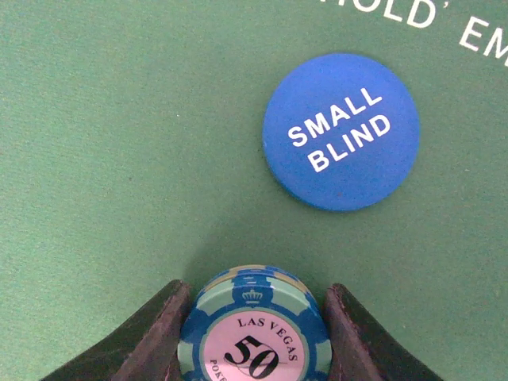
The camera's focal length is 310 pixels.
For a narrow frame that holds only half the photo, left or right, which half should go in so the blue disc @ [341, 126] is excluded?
left
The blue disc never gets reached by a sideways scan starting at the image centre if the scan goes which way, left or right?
left
